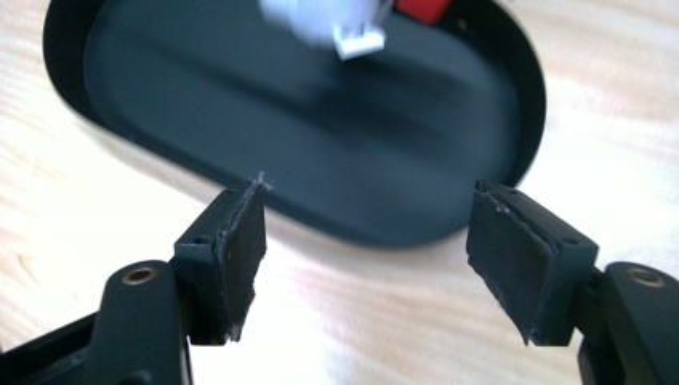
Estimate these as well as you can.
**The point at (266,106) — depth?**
0.21 m

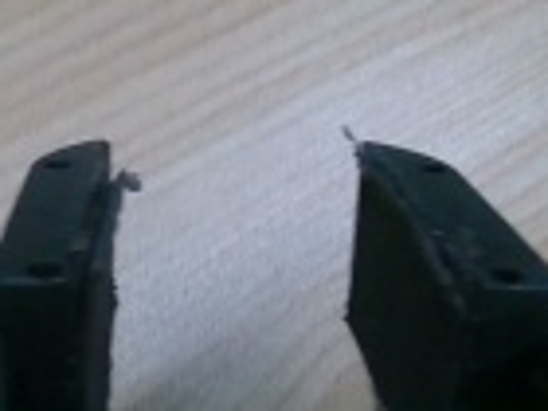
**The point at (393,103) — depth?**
0.16 m

